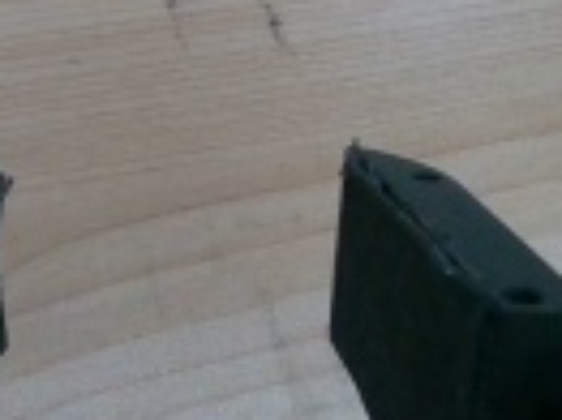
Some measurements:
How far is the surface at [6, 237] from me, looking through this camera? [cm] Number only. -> 17
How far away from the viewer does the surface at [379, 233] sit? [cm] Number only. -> 10
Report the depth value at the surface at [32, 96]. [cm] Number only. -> 19
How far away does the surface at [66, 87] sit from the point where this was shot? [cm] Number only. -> 19
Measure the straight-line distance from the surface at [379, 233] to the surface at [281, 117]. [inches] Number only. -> 4
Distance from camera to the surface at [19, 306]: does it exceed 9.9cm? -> yes
